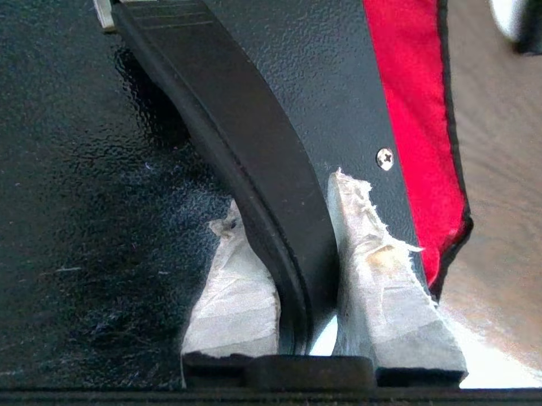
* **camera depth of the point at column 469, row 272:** 412 mm
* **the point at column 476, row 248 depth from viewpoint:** 410 mm
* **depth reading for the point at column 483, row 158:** 396 mm
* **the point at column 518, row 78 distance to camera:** 394 mm
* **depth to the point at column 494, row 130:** 396 mm
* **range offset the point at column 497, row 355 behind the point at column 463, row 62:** 77 mm
